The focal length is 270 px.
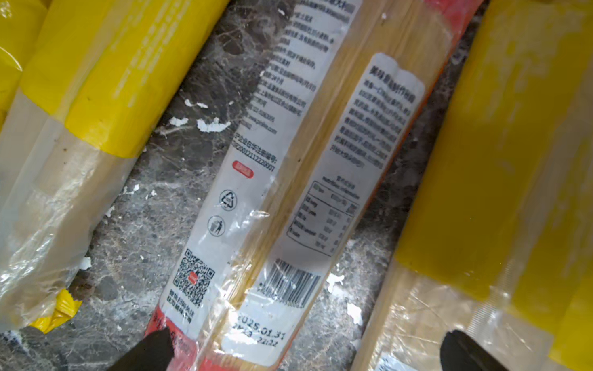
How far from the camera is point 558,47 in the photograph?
0.121 m

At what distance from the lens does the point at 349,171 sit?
0.434 ft

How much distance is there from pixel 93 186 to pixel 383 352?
18.3 cm

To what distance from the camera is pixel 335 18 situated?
5.08 inches

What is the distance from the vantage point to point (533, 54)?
0.408 ft

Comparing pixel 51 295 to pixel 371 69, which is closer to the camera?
pixel 371 69

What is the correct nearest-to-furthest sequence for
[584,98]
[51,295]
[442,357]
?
[442,357] → [584,98] → [51,295]

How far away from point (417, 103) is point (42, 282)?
0.228 m

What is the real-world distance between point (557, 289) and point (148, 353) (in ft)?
0.571

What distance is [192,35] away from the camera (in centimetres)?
14.7

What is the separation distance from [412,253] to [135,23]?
180 millimetres

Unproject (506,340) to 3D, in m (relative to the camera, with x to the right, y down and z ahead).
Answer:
(0.105, 0.072, 0.131)

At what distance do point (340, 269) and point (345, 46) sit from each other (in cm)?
11.8

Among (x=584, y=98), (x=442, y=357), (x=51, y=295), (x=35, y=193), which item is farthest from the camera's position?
(x=51, y=295)

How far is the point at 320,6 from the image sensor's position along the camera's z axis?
131mm

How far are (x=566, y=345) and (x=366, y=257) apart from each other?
0.347 ft

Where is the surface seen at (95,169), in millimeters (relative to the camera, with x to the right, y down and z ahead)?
(-108, -8, 150)

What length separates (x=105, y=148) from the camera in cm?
14.8

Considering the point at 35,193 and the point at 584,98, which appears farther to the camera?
the point at 35,193

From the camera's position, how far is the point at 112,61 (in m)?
0.140

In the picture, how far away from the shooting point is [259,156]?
0.141 m

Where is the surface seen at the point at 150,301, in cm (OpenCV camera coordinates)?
(-9.8, 7.3, 18.6)

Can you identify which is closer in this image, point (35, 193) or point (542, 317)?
point (542, 317)
